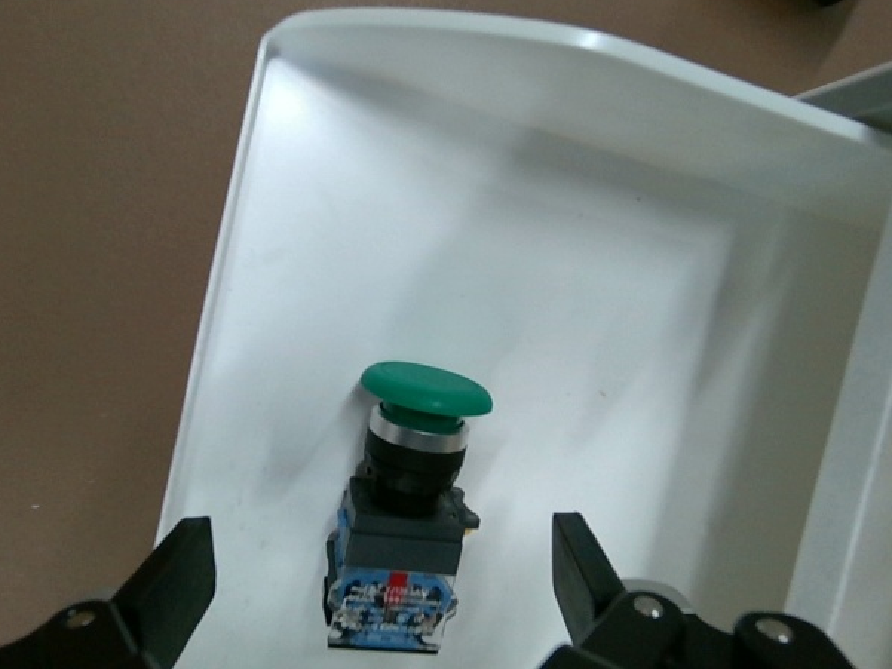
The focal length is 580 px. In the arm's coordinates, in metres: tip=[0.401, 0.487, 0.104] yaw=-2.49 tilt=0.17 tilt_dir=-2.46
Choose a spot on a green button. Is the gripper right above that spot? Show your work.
Green button: at (414, 479)
Where the gripper would land: (382, 524)
Offset right in the picture ≈ 0.009 m
Offset up in the picture ≈ 0.013 m
Picture right, in the arm's axes = (cos(yaw), sin(yaw)) = (cos(-2.49), sin(-2.49)) = (-0.795, -0.606)
Picture up, in the arm's axes = (-sin(yaw), cos(yaw)) = (0.606, -0.795)
Move = offset right × picture right + offset up × picture up = 0.009 × (-0.795, -0.606) + 0.013 × (0.606, -0.795) = (0.001, -0.016) m
New position = tip + move = (0.401, 0.487) + (0.001, -0.016) = (0.402, 0.471) m
Length of the move = √(0.001² + (-0.016)²) = 0.016 m
Lined up (within 0.02 m)? 0.016 < 0.02, so yes
